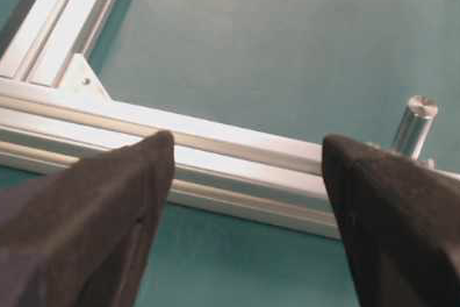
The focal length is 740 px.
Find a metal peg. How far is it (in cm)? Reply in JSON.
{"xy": [419, 114], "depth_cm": 29.4}
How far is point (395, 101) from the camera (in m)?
0.41
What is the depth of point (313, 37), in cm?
43.7
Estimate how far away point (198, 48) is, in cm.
42.3
